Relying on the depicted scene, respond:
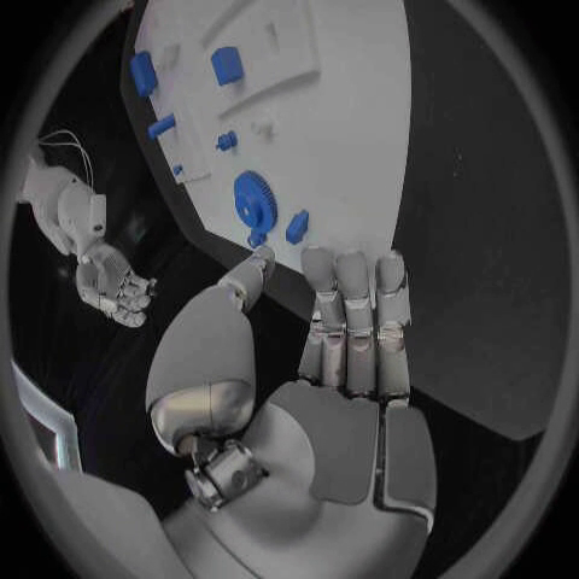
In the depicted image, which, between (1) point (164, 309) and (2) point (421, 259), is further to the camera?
(1) point (164, 309)

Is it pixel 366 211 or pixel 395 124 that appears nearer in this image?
pixel 395 124

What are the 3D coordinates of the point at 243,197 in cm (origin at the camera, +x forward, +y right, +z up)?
(16.4, -5.4, 8.0)

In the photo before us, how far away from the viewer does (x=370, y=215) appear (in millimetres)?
118

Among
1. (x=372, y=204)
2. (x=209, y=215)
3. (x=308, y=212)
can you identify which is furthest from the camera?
(x=209, y=215)

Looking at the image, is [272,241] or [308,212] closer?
[308,212]

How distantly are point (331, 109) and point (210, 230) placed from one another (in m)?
0.356

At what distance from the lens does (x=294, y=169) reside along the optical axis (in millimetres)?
130

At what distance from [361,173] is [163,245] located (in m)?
1.550

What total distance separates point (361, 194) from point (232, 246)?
304 millimetres

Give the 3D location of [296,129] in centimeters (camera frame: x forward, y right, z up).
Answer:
(10.5, 0.2, 9.8)

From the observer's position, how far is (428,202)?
0.280 feet

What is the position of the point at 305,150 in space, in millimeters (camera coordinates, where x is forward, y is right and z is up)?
(113, 10, 87)

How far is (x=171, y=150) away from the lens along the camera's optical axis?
20.0cm

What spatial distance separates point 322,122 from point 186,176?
0.257 m

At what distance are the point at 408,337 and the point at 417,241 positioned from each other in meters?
0.117

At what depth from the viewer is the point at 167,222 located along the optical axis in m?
1.083

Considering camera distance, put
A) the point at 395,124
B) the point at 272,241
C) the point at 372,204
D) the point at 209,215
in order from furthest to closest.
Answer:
the point at 209,215, the point at 272,241, the point at 372,204, the point at 395,124

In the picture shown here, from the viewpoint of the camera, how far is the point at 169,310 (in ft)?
2.783

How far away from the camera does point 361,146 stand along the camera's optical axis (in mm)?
89

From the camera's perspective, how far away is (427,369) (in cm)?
18.4

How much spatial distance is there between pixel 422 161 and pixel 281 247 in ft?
0.576

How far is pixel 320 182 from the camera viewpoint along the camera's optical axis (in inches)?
4.94
